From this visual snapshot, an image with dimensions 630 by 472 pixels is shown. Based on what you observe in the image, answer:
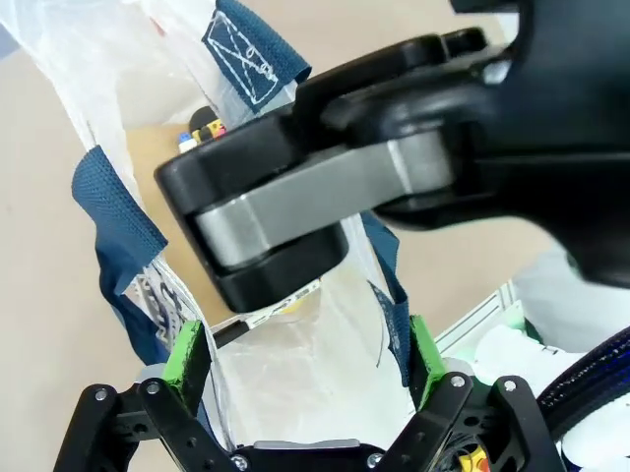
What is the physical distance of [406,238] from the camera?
0.467 meters

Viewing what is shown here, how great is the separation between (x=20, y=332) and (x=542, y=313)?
94.5cm

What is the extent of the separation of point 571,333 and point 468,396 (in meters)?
0.755

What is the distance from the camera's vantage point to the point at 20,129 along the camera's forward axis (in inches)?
11.79

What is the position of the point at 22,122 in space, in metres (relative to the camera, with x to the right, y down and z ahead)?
(-0.343, -0.139, 0.299)

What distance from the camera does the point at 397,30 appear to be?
0.440 metres

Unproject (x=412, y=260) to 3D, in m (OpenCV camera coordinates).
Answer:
(0.133, 0.026, 0.472)

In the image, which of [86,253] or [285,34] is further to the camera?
[285,34]

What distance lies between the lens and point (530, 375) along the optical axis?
1.818ft

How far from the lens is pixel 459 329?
0.669 m

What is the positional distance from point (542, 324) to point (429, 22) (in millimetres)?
671

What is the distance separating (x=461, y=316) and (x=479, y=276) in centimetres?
6.8

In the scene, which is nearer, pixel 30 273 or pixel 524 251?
pixel 30 273

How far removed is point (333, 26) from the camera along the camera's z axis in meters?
0.410

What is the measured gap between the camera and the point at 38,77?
29.9cm

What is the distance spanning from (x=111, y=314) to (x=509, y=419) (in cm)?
39.9

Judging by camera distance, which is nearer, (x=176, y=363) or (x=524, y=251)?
(x=176, y=363)

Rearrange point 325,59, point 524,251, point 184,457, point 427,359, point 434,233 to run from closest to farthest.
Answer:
point 184,457, point 427,359, point 325,59, point 434,233, point 524,251

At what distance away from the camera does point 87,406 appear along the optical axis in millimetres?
81

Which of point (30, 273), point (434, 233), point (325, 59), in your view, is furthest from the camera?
point (434, 233)

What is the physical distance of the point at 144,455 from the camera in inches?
14.94

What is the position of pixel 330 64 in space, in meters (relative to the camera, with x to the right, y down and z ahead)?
(0.020, -0.223, 0.413)

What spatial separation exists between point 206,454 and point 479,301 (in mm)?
537
